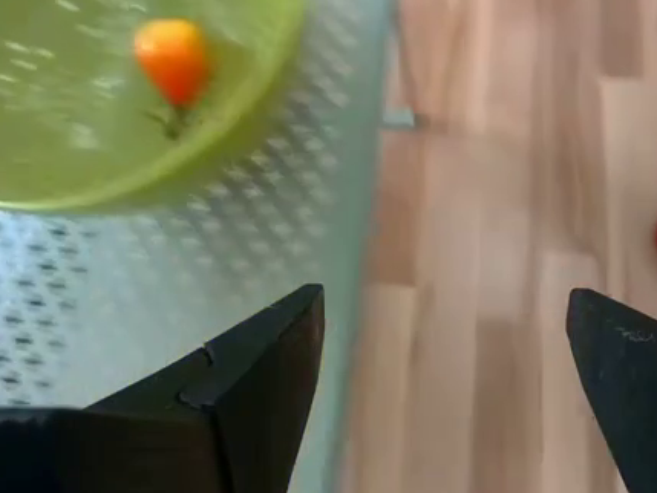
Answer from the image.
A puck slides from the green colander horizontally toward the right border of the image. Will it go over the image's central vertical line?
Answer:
yes
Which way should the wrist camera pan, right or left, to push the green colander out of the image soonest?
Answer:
right
